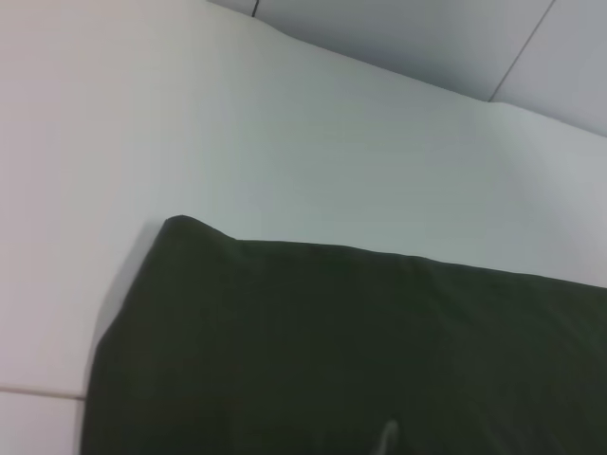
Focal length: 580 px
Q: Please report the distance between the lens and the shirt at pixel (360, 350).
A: around 37.9 centimeters
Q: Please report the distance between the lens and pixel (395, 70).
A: around 81.6 centimeters
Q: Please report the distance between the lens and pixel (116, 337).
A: around 32.0 centimeters
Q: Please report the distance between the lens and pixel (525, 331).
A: around 46.2 centimeters
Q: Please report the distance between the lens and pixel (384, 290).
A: around 43.4 centimeters
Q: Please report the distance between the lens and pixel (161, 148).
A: around 47.0 centimeters
